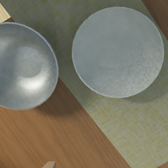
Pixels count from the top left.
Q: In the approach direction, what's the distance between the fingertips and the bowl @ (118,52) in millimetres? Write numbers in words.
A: Three hundred thirty-six millimetres.
